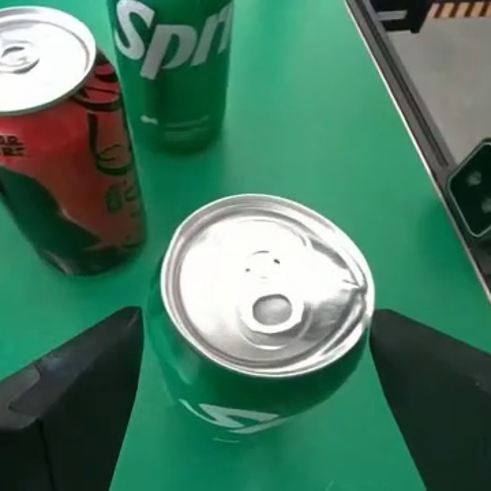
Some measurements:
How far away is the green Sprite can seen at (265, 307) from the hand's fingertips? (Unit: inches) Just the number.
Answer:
0.2
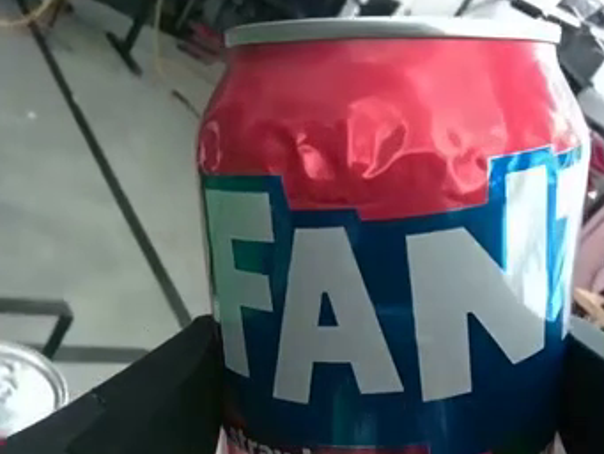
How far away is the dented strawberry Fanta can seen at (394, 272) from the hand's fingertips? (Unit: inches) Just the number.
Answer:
1.4
